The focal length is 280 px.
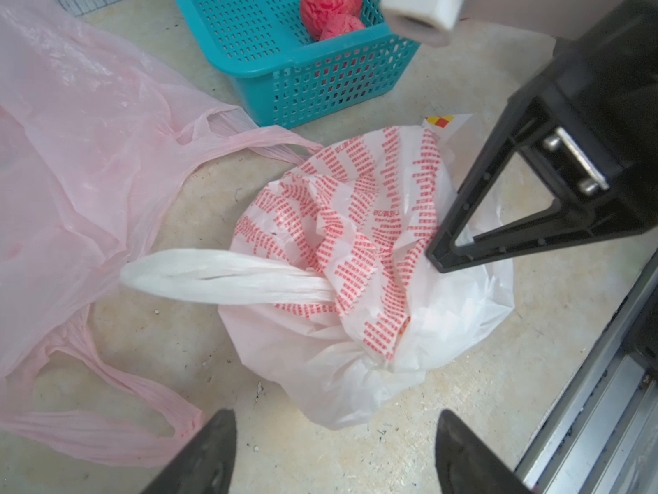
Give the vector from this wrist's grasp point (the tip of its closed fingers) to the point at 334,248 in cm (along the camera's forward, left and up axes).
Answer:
(5.7, -0.4, 5.3)

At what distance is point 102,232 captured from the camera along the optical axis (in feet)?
0.812

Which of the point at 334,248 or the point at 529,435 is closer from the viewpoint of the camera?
the point at 334,248

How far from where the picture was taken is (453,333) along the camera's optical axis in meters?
0.149

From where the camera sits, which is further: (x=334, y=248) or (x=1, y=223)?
(x=1, y=223)

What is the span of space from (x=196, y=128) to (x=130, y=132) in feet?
0.209

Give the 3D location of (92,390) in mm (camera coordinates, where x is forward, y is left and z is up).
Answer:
(211, 188, -106)

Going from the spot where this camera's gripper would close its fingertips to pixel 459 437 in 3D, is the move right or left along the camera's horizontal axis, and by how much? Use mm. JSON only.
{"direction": "right", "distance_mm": 38}

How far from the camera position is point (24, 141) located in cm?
25.0

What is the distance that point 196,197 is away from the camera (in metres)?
0.283

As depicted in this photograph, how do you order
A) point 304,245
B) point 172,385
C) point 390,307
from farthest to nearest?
point 172,385 > point 304,245 > point 390,307

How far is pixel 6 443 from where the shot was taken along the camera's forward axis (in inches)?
7.61

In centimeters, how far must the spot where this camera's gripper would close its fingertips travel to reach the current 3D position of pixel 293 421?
15.4

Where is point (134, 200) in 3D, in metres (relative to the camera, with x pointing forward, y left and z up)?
(0.266, 0.188, 0.042)

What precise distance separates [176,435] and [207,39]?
0.960 feet

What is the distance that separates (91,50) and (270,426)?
1.210 feet

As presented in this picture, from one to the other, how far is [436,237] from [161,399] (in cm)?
23.3

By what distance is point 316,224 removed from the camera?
0.168 m

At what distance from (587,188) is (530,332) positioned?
0.729 feet

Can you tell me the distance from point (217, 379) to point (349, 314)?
0.151m

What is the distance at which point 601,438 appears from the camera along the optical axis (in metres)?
0.244

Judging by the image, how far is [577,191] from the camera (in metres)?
0.107

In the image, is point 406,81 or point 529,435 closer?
point 529,435

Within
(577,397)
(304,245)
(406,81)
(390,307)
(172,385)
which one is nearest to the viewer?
(390,307)

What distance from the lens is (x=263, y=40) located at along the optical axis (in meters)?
0.374

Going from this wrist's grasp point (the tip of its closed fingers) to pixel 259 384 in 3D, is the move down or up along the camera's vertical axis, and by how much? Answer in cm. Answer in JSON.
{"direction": "down", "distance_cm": 5.4}

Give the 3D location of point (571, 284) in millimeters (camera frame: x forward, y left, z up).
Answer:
(299, -259, -38)
